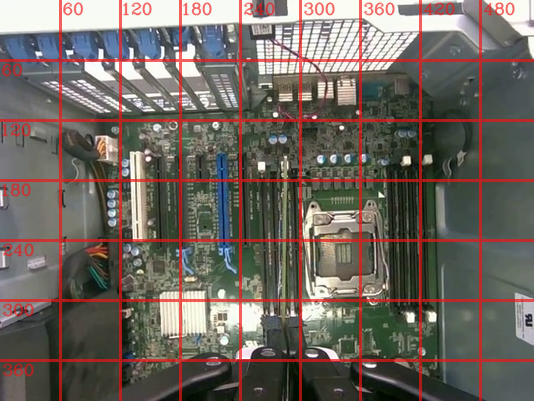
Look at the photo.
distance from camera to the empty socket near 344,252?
31.8 centimetres

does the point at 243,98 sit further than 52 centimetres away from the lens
nope

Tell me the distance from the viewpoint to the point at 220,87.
25.4 centimetres

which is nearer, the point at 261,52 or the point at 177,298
the point at 261,52

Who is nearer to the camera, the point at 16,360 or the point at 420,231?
the point at 16,360

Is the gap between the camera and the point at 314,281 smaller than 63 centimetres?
yep

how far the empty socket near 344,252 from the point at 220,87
18.7 centimetres

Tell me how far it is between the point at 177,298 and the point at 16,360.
13.9 centimetres

